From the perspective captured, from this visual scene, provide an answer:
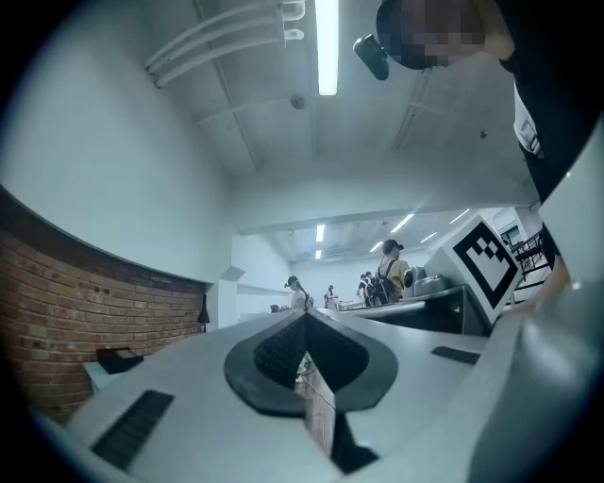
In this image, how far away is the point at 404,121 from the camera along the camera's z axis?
1.587m

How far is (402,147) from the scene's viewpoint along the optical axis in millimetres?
2183

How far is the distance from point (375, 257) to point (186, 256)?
5.972 meters

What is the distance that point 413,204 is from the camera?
68.58 inches

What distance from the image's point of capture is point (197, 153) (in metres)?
1.289

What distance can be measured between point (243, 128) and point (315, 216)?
1.522 meters

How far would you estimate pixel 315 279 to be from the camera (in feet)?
17.710

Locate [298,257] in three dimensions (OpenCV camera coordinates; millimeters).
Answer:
(-205, 687, 5572)

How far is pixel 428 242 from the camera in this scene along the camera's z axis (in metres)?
5.048

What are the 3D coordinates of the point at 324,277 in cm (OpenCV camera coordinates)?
(78.6, 148.3, 539.1)

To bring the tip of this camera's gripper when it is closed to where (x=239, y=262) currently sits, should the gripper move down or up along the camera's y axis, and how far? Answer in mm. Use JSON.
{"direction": "down", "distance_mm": 250}

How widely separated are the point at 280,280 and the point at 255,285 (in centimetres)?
192.0

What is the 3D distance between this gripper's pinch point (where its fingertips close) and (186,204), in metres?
1.626

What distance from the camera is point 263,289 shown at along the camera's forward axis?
3067 mm

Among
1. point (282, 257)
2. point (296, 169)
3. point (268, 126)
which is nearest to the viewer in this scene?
point (268, 126)

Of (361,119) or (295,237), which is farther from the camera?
(295,237)

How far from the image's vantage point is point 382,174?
196.3 cm

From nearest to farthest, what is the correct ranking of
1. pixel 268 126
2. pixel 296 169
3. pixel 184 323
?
pixel 184 323 < pixel 268 126 < pixel 296 169

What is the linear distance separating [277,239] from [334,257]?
225.6cm

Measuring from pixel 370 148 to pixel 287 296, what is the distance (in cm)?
559.3

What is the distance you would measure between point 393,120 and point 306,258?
16.474 ft

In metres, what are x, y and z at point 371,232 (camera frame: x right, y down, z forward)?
(2.287, -0.243, 4.569)

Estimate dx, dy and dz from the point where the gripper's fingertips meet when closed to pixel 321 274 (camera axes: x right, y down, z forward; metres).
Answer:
(0.672, 1.328, 5.330)

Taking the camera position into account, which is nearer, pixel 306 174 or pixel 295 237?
pixel 306 174

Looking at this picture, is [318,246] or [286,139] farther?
[318,246]

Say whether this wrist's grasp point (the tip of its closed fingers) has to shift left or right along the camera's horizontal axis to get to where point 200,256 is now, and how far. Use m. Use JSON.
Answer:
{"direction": "left", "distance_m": 1.104}

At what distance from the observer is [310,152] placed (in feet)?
6.953
